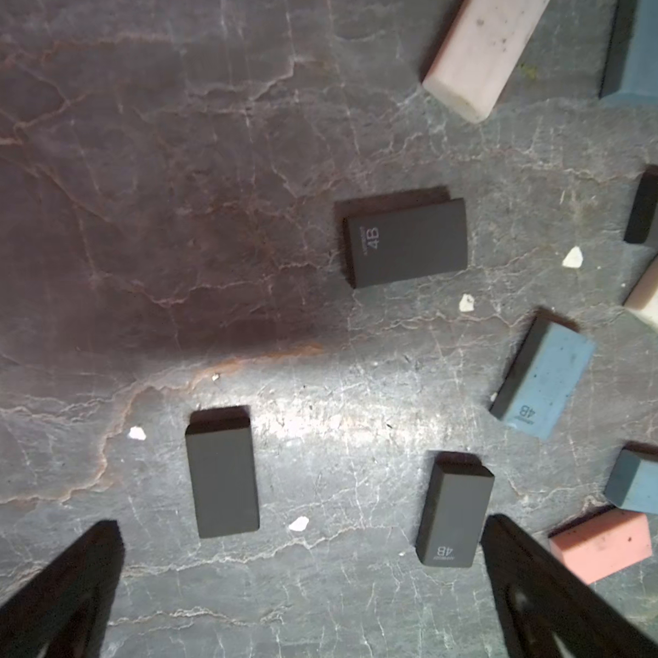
From the camera's view, is the claim 'the black eraser at column 406, row 242 is not right of the blue eraser at column 543, row 379' mistaken?

No

In image pixel coordinates, with x growing rightward, does the black eraser at column 406, row 242 have a smaller x value than the blue eraser at column 543, row 379?

Yes

